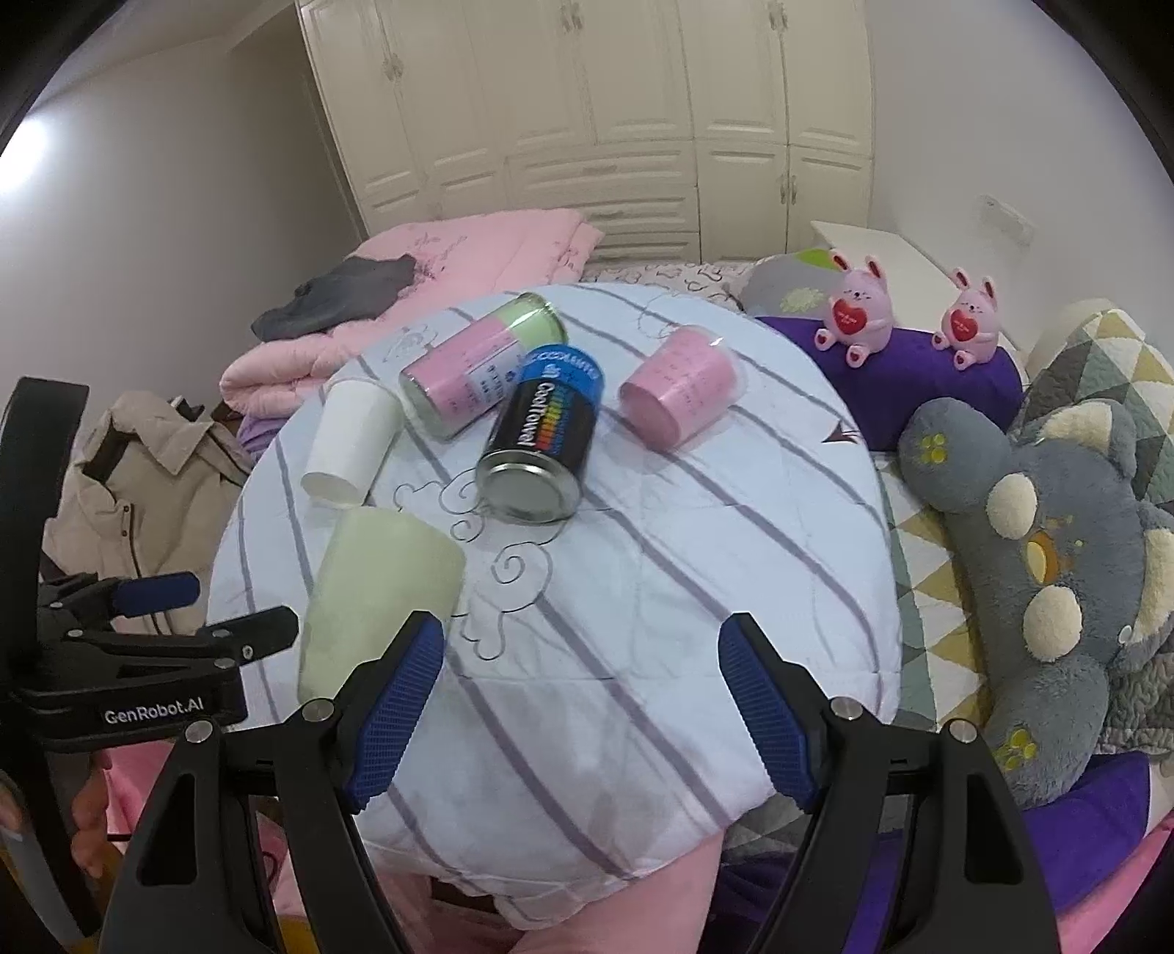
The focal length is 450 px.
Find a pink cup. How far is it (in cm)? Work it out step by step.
Pixel: (690, 382)
Endpoints: (649, 357), (714, 421)
Apparent span = √((714 − 649)² + (421 − 357)²) = 91 px
Actual span ≈ 6.0 cm
Distance = focal length × actual span ÷ apparent span = 450 × 6.0 ÷ 91 = 29.7 cm
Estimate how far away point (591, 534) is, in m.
0.268
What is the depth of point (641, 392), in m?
0.279
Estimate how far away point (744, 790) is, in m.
0.171
